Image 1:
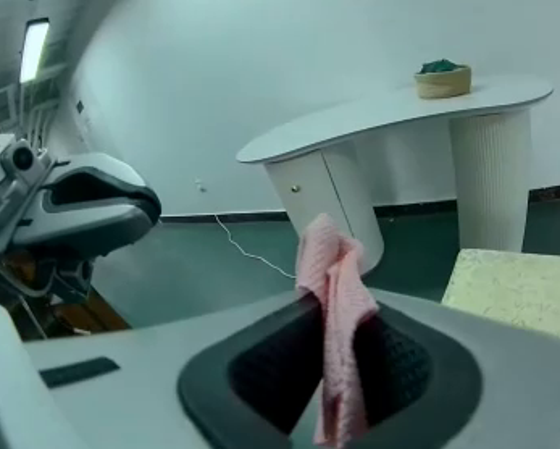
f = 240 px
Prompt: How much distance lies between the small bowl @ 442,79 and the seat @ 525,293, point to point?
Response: Around 64.9 cm.

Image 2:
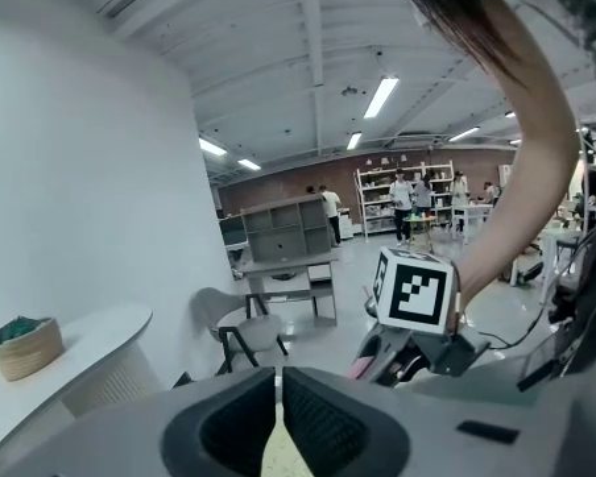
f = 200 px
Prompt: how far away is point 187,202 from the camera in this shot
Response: Around 146.4 cm.

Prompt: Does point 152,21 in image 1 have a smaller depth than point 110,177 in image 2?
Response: No.

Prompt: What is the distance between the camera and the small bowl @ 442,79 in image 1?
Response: Around 55.3 cm.

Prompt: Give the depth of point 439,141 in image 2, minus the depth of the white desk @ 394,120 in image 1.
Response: 423.7 cm.

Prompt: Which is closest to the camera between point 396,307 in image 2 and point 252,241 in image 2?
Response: Point 396,307 in image 2.

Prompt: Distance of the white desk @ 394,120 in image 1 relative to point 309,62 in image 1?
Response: Around 73.2 cm.

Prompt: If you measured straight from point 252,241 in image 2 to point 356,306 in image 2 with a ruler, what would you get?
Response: Around 145.2 cm.

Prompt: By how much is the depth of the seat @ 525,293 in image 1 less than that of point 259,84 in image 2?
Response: 185.3 cm.

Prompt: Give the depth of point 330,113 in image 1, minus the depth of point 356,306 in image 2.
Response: -126.3 cm.

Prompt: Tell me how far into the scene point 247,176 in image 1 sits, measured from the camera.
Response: Around 185.2 cm.

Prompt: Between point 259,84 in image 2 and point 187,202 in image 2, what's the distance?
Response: Around 187.3 cm.

